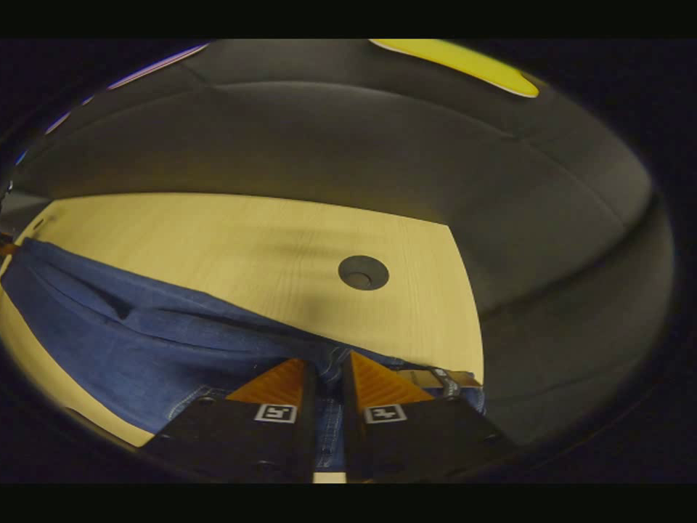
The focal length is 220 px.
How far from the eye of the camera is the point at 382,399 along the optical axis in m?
0.079

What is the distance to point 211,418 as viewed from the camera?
4.7 centimetres

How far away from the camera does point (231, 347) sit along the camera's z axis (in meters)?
0.126

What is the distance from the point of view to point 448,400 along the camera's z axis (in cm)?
6.7

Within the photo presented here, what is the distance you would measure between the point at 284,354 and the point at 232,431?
89 mm

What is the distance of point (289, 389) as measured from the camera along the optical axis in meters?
0.086

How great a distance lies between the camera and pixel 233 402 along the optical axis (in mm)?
62

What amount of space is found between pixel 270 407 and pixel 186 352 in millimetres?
98

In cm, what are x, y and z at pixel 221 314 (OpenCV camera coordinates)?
(-10.1, 4.7, 15.0)

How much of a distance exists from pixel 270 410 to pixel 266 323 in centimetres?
10.0

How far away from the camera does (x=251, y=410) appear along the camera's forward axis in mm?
60

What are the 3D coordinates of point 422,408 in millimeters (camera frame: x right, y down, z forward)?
(33, 66, 65)

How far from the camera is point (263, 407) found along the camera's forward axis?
0.064 m

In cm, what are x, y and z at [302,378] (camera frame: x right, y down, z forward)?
(-2.3, 7.0, 9.9)

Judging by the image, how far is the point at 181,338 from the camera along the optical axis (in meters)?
0.118
